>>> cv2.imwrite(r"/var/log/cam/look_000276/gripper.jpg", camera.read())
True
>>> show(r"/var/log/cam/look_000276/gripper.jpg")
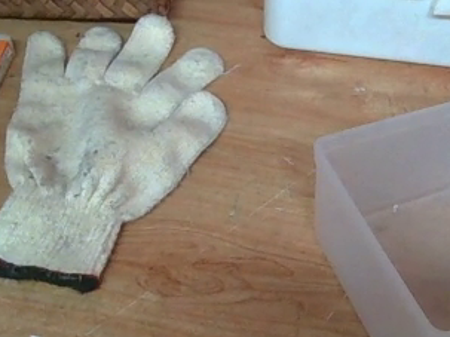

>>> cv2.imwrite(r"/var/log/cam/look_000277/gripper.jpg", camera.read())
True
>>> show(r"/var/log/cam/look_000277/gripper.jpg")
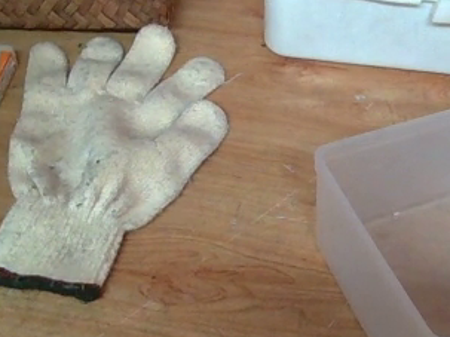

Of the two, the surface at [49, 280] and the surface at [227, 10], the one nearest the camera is the surface at [49, 280].
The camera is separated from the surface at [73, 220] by thirty-two centimetres.
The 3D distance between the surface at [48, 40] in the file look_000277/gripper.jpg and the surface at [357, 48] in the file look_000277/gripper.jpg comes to twenty-three centimetres.
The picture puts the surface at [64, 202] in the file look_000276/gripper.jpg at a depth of thirty-two centimetres.
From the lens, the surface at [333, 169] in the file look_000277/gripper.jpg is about twenty-eight centimetres away.
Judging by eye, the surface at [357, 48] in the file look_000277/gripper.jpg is forty-one centimetres from the camera.
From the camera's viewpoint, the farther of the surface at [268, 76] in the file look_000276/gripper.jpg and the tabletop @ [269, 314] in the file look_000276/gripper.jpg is the surface at [268, 76] in the file look_000276/gripper.jpg.
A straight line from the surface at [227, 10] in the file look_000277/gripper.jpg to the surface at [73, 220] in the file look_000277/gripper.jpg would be twenty-three centimetres long.
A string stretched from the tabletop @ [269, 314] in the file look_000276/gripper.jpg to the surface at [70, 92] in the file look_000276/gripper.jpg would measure twenty centimetres.
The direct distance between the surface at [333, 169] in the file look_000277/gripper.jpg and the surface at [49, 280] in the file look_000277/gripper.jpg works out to fifteen centimetres.
